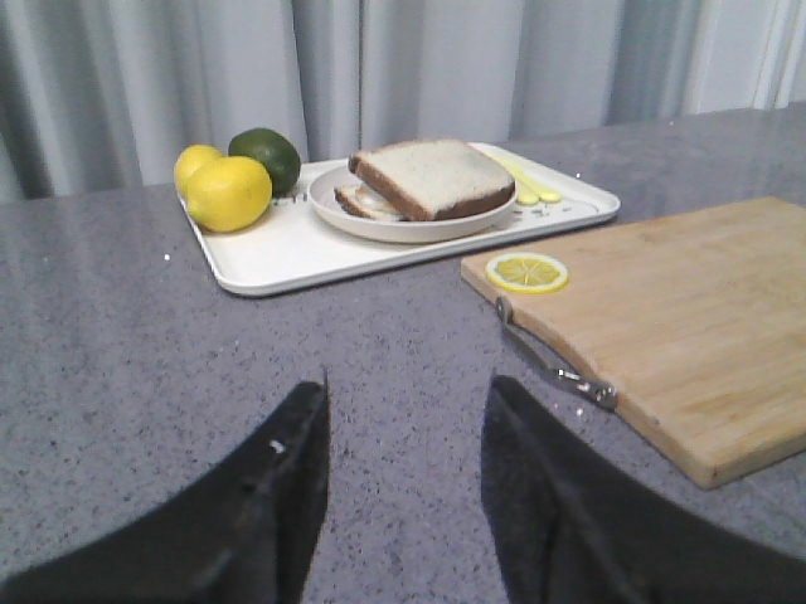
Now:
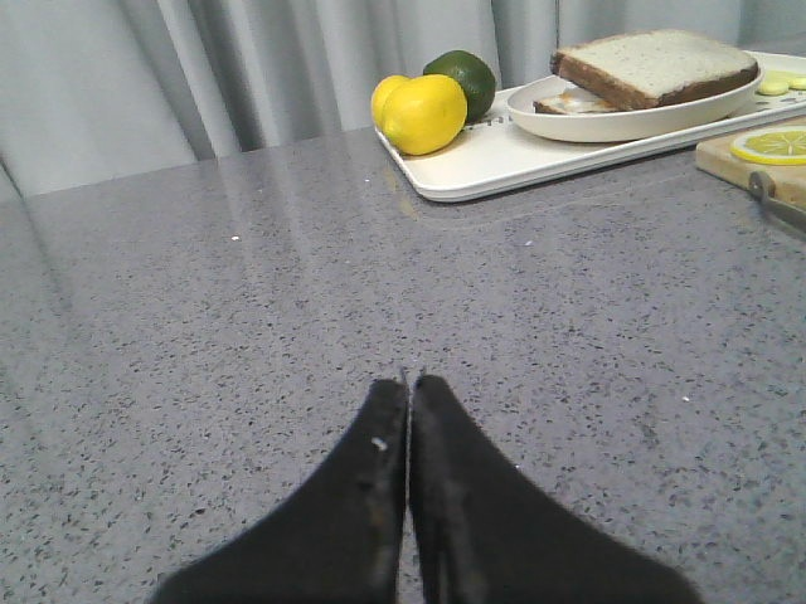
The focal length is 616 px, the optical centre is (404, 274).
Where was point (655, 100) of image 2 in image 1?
[432, 215]
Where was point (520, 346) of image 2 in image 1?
hidden
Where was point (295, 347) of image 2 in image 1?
[81, 470]
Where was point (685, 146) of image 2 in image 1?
[456, 254]
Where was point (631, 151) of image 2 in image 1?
[411, 257]
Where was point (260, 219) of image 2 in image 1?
[43, 299]
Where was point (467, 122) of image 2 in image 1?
[273, 197]
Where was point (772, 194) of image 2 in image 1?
[510, 320]
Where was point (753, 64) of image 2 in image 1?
[511, 183]
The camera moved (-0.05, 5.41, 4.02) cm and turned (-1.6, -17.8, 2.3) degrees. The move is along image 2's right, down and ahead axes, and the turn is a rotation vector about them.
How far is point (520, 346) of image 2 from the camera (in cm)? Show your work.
Same point in image 1: hidden, so can't triangulate
Depth by eye ~ 25.4 cm
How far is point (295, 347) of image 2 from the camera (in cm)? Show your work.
Same point in image 1: (81, 470)
Lens distortion: small
Without the rotation = (81, 470) rotated by (1.6, 17.8, -2.3) degrees = (305, 441)
Disparity in y = 441 - 347 = 94 px
Pixels from centre = 441 - 274 = 167 px
Depth = (focal length * move down - pixels from centre * move ahead) / disparity = (616 * 5.41 - 167 * 4.02) / 94 = (3332.56 - 671.34) / 94 = 2661.22 / 94 = 28.3 cm
